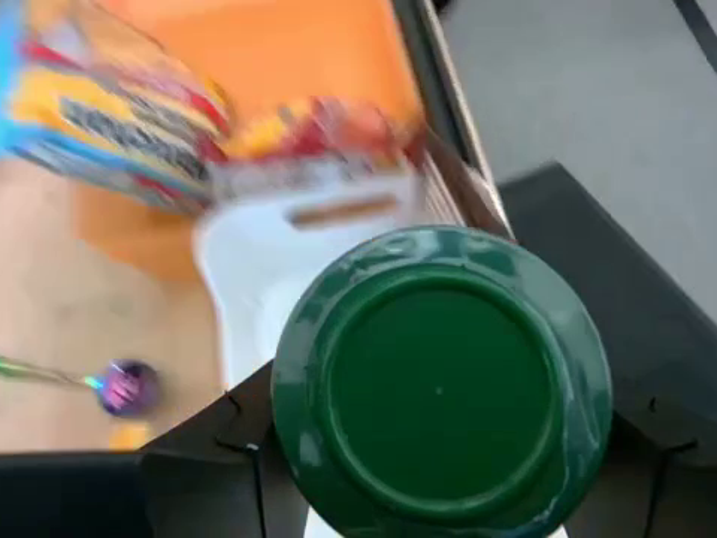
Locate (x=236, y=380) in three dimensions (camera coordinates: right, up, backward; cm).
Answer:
(-5.7, -5.2, -22.7)

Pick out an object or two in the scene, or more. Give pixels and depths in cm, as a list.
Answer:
- green lid (439, 383): 6.3 cm

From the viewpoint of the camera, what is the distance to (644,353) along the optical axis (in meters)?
0.615

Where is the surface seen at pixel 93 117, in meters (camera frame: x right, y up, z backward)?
(-0.126, 0.072, -0.233)

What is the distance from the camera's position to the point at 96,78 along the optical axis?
242 mm

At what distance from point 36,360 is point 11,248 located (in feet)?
0.267

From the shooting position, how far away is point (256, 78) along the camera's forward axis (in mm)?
362

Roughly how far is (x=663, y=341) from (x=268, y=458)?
69.9 centimetres

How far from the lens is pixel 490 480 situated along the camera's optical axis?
60 millimetres

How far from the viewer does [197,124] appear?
0.924ft

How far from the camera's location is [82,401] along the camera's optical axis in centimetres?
27.3

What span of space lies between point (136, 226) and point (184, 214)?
0.153 feet

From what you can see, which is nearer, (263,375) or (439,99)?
(263,375)

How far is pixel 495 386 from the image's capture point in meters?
0.062

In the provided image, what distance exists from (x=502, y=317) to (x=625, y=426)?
0.90 inches

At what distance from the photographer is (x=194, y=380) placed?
0.274 metres

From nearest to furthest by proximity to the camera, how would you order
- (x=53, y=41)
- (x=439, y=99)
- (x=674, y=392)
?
(x=53, y=41)
(x=439, y=99)
(x=674, y=392)

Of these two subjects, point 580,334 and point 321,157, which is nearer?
point 580,334
